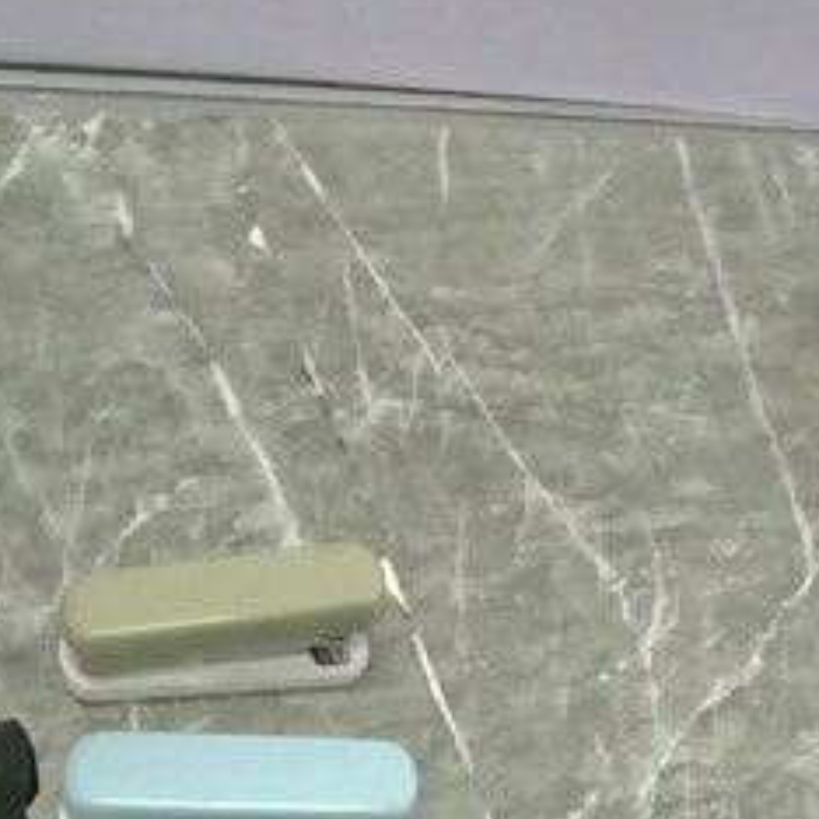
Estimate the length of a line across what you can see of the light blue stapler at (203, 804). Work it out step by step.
Actual size ~ 10.1 cm
Endpoints: (65, 798), (411, 814)
Size in the image = sqrt((411 - 65)**2 + (814 - 798)**2) = 346 px
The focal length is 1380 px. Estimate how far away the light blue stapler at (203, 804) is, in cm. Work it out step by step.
Distance from the camera = focal length * actual size / size in the image = 1380 * 10.1 / 346 = 40.3 cm
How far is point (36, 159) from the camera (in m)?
0.611
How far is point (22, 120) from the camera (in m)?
0.623
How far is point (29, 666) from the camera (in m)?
0.456
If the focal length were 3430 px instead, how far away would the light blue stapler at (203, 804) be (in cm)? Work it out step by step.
Distance from the camera = focal length * actual size / size in the image = 3430 * 10.1 / 346 = 100.1 cm
